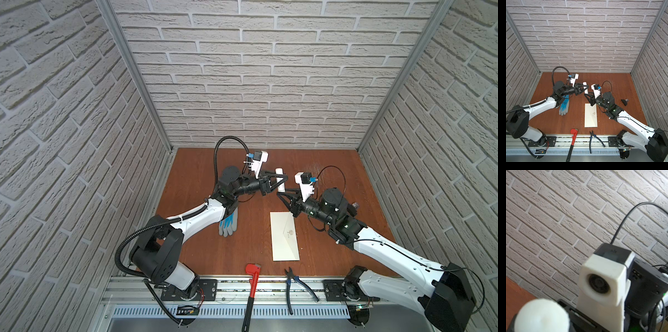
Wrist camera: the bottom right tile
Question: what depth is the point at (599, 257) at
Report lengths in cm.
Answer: 13.9 cm

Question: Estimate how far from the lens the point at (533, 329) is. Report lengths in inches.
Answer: 2.4 in

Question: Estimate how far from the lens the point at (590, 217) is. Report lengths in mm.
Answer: 649 mm

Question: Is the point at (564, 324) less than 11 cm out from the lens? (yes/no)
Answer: Yes

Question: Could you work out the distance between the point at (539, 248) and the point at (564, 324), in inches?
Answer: 24.2 in

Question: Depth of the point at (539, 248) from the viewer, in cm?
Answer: 64.5 cm

